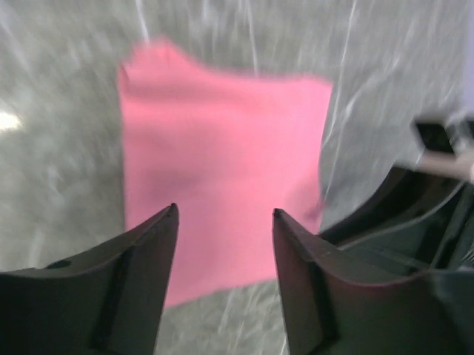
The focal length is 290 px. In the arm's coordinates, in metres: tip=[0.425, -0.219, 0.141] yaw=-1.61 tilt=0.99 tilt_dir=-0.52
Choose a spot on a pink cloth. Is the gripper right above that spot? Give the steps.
Pink cloth: pixel (221, 144)
Spot straight below the gripper: (150, 194)
Gap right in the image ~ 0.064 m
Gap up in the image ~ 0.045 m
Image right, in the arm's axes = (cos(yaw), sin(yaw)) = (cos(-1.61), sin(-1.61)) = (-0.039, -0.999)
Image up, in the arm's axes = (-sin(yaw), cos(yaw)) = (0.999, -0.039)
Move = gap right * image right + gap up * image up = 0.064 * (-0.039, -0.999) + 0.045 * (0.999, -0.039) = (0.042, -0.066) m
Goal = tip + move = (0.425, -0.219) + (0.042, -0.066) = (0.467, -0.285) m
Length of the move = sqrt(0.042**2 + (-0.066)**2) = 0.078 m
Lined up (within 0.02 m)? 0.078 >= 0.02, so no
